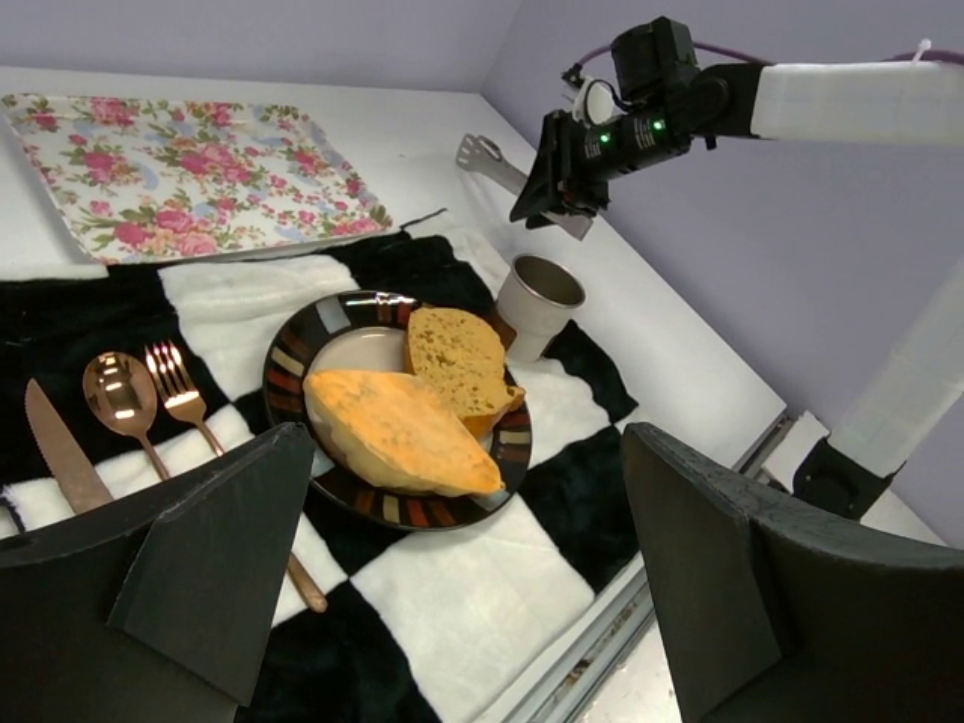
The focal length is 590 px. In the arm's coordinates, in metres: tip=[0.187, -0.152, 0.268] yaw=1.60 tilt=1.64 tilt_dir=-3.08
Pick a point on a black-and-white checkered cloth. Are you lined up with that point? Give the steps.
Black-and-white checkered cloth: at (437, 618)
Where the gripper would land if lowered vertically: (271, 690)
Gap right in the picture ~ 0.095 m
Gap up in the picture ~ 0.055 m
Picture right, in the arm's axes = (cos(yaw), sin(yaw)) = (cos(1.60), sin(1.60)) = (-0.029, 1.000)
Picture up, in the arm's axes = (-sin(yaw), cos(yaw)) = (-1.000, -0.029)
Move = gap right * picture right + gap up * picture up = 0.095 * (-0.029, 1.000) + 0.055 * (-1.000, -0.029) = (-0.058, 0.093) m
Target = tip + move = (0.187, -0.152) + (-0.058, 0.093) = (0.129, -0.059) m
Distance to move = sqrt((-0.058)**2 + 0.093**2) = 0.110 m
Lined up (within 0.02 m)? 0.110 >= 0.02, so no
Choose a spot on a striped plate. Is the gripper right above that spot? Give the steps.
Striped plate: at (350, 317)
Where the gripper would land if lowered vertically: (271, 690)
Gap right in the picture ~ -0.006 m, ignoring height (the point only appears right of the landing spot because of the viewpoint)
Gap up in the picture ~ 0.282 m
Picture right, in the arm's axes = (cos(yaw), sin(yaw)) = (cos(1.60), sin(1.60)) = (-0.029, 1.000)
Picture up, in the arm's axes = (-sin(yaw), cos(yaw)) = (-1.000, -0.029)
Move = gap right * picture right + gap up * picture up = -0.006 * (-0.029, 1.000) + 0.282 * (-1.000, -0.029) = (-0.282, -0.014) m
Target = tip + move = (0.187, -0.152) + (-0.282, -0.014) = (-0.095, -0.166) m
Distance to move = sqrt((-0.282)**2 + (-0.014)**2) = 0.282 m
Lined up (within 0.02 m)? 0.282 >= 0.02, so no
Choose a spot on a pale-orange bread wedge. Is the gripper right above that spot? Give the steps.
Pale-orange bread wedge: at (396, 433)
Where the gripper would land if lowered vertically: (271, 690)
Gap right in the picture ~ 0.039 m
Gap up in the picture ~ 0.155 m
Picture right, in the arm's axes = (cos(yaw), sin(yaw)) = (cos(1.60), sin(1.60)) = (-0.029, 1.000)
Picture up, in the arm's axes = (-sin(yaw), cos(yaw)) = (-1.000, -0.029)
Move = gap right * picture right + gap up * picture up = 0.039 * (-0.029, 1.000) + 0.155 * (-1.000, -0.029) = (-0.156, 0.035) m
Target = tip + move = (0.187, -0.152) + (-0.156, 0.035) = (0.031, -0.117) m
Distance to move = sqrt((-0.156)**2 + 0.035**2) = 0.160 m
Lined up (within 0.02 m)? 0.160 >= 0.02, so no
